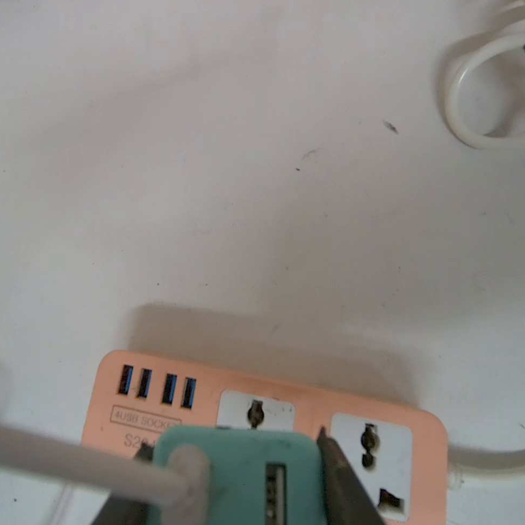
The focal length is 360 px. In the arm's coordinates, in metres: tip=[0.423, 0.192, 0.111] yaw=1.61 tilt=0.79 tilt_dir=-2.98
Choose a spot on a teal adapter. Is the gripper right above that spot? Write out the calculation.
Teal adapter: at (239, 502)
Where the gripper would land: (231, 466)
Offset right in the image ≈ 0.005 m
Offset up in the image ≈ -0.003 m
Image right, in the arm's axes = (cos(yaw), sin(yaw)) = (cos(1.61), sin(1.61)) = (-0.039, 0.999)
Image up, in the arm's axes = (-sin(yaw), cos(yaw)) = (-0.999, -0.039)
Move = offset right * image right + offset up * image up = 0.005 * (-0.039, 0.999) + (-0.003) * (-0.999, -0.039) = (0.003, 0.005) m
Goal = tip + move = (0.423, 0.192) + (0.003, 0.005) = (0.426, 0.197) m
Length of the move = sqrt(0.003^2 + 0.005^2) = 0.006 m
Lined up (within 0.02 m)? 0.006 < 0.02, so yes
